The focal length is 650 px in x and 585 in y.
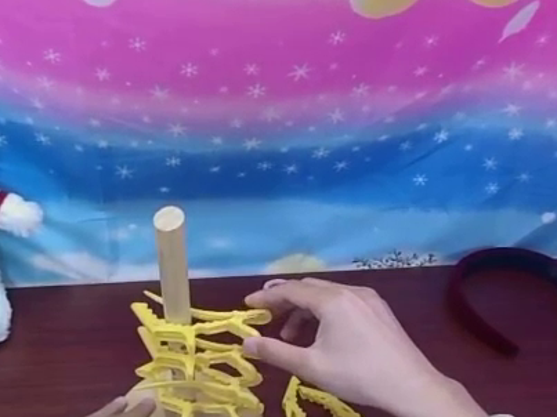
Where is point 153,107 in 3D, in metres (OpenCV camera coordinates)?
(-0.112, -0.099, 0.591)

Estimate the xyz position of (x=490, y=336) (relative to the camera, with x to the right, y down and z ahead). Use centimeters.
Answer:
(22.7, 15.4, 70.1)

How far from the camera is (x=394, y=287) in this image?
2.610ft

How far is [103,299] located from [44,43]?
33.0 centimetres

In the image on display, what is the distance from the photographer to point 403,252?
2.571ft

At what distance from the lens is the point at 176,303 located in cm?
45.7

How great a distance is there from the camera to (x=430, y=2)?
1.792 ft

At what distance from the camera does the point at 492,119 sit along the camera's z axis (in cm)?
70.5

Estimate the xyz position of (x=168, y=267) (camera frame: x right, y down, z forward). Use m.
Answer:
(-0.075, 0.044, 0.433)

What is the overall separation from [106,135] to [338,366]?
345 millimetres

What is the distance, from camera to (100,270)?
735 mm

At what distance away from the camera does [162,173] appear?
0.670 m

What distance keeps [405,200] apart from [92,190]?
0.347 meters

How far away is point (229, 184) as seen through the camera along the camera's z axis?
0.710 meters

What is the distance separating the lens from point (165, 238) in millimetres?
418

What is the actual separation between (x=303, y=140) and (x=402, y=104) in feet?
0.329
